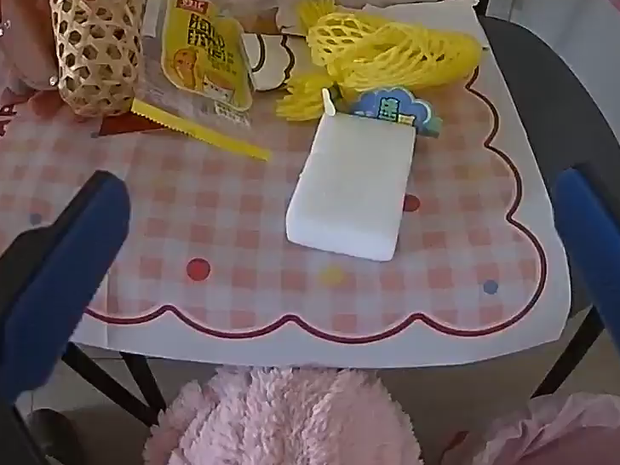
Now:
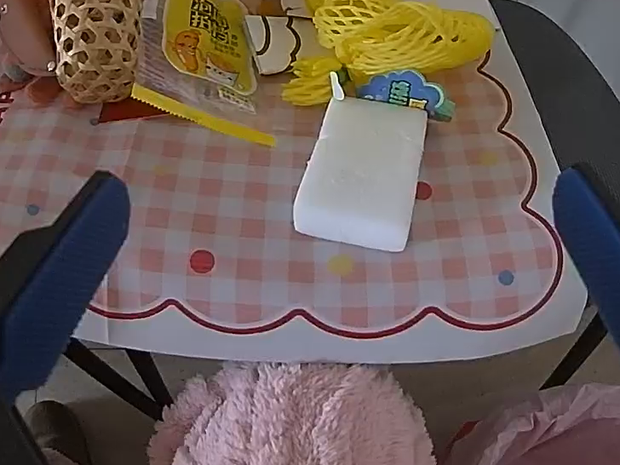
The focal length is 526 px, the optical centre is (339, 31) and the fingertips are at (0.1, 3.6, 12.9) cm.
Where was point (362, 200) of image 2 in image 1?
[352, 212]
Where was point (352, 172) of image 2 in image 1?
[342, 185]
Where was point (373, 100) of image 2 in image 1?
[363, 116]
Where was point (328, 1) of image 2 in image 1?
[321, 20]
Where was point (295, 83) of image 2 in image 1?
[289, 100]
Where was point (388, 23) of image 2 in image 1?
[378, 42]
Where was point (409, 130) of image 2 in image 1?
[398, 145]
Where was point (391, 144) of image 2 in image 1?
[380, 158]
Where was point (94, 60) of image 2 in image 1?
[95, 75]
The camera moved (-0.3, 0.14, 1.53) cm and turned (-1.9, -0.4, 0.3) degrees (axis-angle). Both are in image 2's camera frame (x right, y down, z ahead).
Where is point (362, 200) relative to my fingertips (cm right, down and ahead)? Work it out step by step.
In image 1: (352, 212)
Lens distortion: small
Without the rotation = (352, 212) rotated by (1.9, 0.4, -0.3) degrees = (356, 193)
Parallax in y = 193 - 200 = -7 px, too small to triangulate
Depth ≈ 29.8 cm
Right of the camera ≈ 1.4 cm
Down from the camera ≈ 10.0 cm
From the fingertips = (right, down, depth) - fingertips = (1.4, 10.0, 29.8) - (0.1, 3.6, 12.9) = (1.3, 6.4, 16.9) cm
Between the fingers? no
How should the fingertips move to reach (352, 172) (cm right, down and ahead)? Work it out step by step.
In image 1: (342, 185)
Lens distortion: small
Without the rotation = (342, 185) rotated by (1.9, 0.4, -0.3) degrees = (346, 166)
Parallax in x = 346 - 352 = -6 px, too small to triangulate
Depth ≈ 31.4 cm
Right of the camera ≈ 0.8 cm
Down from the camera ≈ 8.6 cm
From the fingertips = (right, down, depth) - fingertips = (0.8, 8.6, 31.4) - (0.1, 3.6, 12.9) = (0.7, 5.0, 18.5) cm
Between the fingers? no
